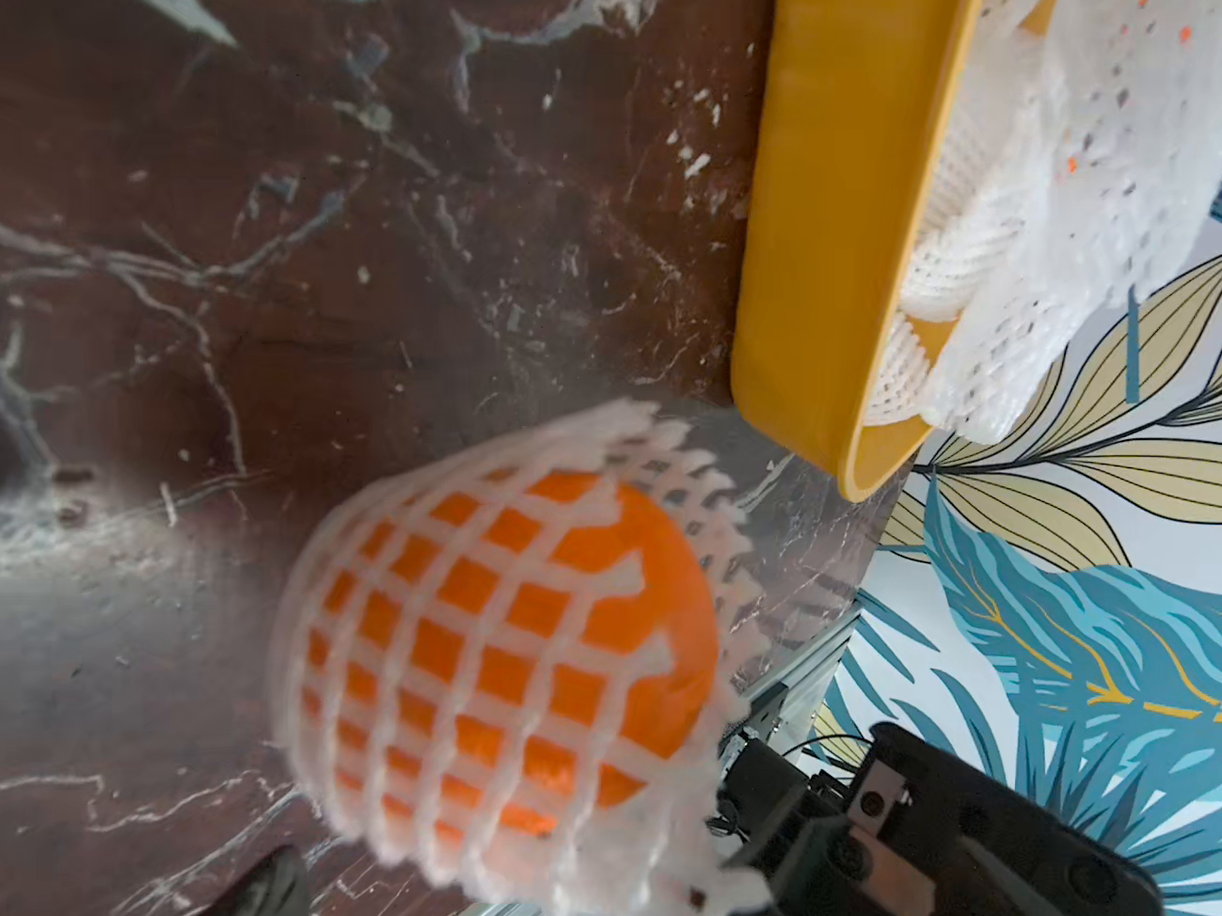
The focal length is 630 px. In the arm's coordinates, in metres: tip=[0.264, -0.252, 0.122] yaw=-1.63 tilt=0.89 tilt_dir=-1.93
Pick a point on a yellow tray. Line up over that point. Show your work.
Yellow tray: at (878, 12)
Spot straight below the gripper: (280, 543)
Gap right in the picture ≈ 0.172 m
Gap up in the picture ≈ 0.086 m
Picture right, in the arm's axes = (cos(yaw), sin(yaw)) = (cos(-1.63), sin(-1.63)) = (-0.059, -0.998)
Picture up, in the arm's axes = (-sin(yaw), cos(yaw)) = (0.998, -0.059)
Move = gap right · picture right + gap up · picture up = 0.172 · (-0.059, -0.998) + 0.086 · (0.998, -0.059) = (0.076, -0.177) m
Goal = tip + move = (0.264, -0.252) + (0.076, -0.177) = (0.340, -0.429) m
Distance to move = √(0.076² + (-0.177)²) = 0.193 m
Lined up already (within 0.02 m)? 0.193 ≥ 0.02, so no
